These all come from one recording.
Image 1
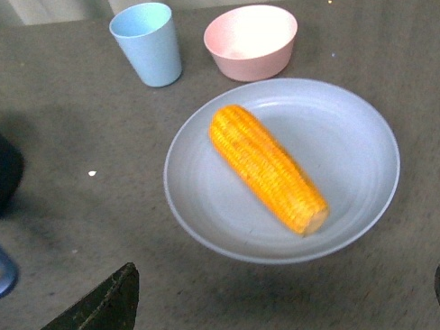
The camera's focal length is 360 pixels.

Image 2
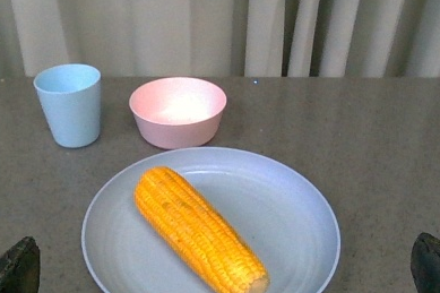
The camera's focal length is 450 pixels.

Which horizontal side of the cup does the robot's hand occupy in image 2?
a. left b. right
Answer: b.
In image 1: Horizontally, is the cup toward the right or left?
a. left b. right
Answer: a.
